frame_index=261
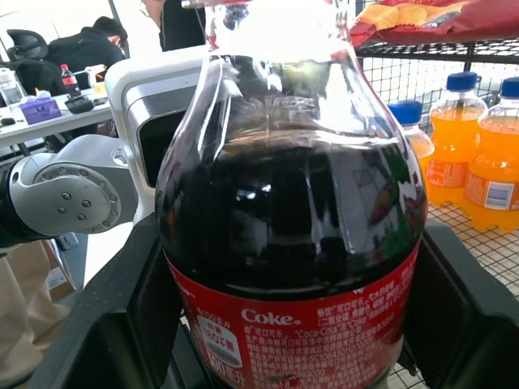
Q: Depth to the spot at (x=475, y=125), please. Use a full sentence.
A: Relative to the camera, the spot at (x=475, y=125) sits at a depth of 0.342 m.
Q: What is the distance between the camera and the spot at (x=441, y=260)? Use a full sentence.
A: From the lens, the spot at (x=441, y=260) is about 0.066 m away.
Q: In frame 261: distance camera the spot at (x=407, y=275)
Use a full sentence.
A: From where the picture was taken, the spot at (x=407, y=275) is about 0.061 m away.
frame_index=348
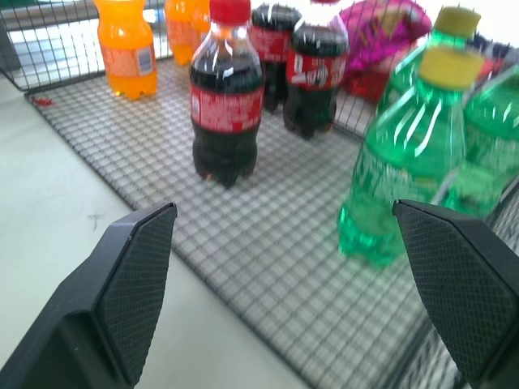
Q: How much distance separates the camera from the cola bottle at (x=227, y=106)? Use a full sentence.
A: The cola bottle at (x=227, y=106) lies at roughly 0.264 m from the camera.
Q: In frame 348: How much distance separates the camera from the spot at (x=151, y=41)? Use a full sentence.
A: Relative to the camera, the spot at (x=151, y=41) sits at a depth of 0.383 m.
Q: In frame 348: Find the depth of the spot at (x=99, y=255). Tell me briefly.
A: The spot at (x=99, y=255) is at a depth of 0.068 m.
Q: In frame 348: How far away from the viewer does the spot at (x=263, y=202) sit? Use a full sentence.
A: Measured from the camera, the spot at (x=263, y=202) is 0.307 m away.
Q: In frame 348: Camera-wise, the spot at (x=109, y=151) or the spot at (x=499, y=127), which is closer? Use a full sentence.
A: Of the two, the spot at (x=109, y=151) and the spot at (x=499, y=127), the one nearest the camera is the spot at (x=499, y=127).
